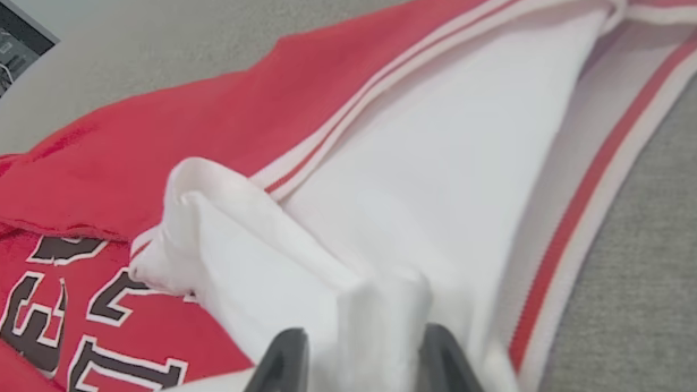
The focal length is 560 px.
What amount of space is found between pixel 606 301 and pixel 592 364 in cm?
1.4

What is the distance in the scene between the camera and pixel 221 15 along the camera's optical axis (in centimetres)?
35.9

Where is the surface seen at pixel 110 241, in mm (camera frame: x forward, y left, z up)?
(255, 109, -21)

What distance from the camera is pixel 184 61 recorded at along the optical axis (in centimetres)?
35.5

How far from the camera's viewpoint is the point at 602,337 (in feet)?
0.368

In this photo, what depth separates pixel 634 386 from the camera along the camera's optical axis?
0.340 feet

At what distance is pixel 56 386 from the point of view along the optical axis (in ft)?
0.717

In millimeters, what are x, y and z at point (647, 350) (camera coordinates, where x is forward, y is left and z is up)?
(106, -59, -30)

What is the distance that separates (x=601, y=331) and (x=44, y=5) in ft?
3.449

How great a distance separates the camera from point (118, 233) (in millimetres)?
254

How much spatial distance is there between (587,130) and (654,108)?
0.050 feet

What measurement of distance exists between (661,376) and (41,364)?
0.790 feet

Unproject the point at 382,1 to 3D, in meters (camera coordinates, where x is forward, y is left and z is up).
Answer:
(0.242, -0.014, 0.077)

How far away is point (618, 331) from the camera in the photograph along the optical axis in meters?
0.111

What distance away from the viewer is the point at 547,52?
13.7cm

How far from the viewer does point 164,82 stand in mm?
355
